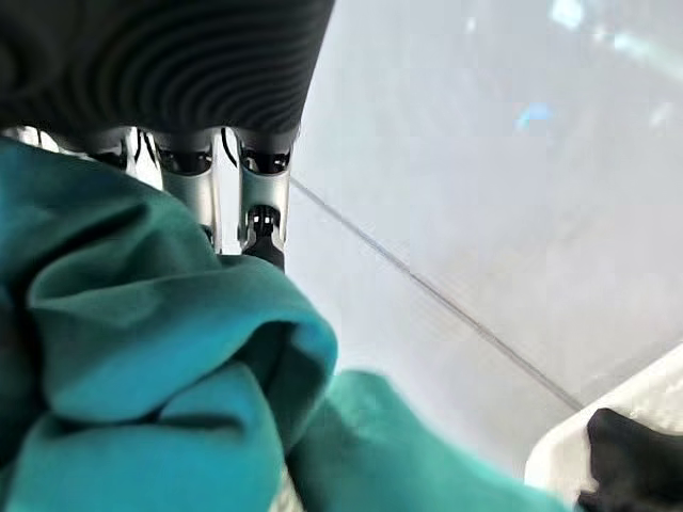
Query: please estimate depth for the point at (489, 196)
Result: 55.4 cm
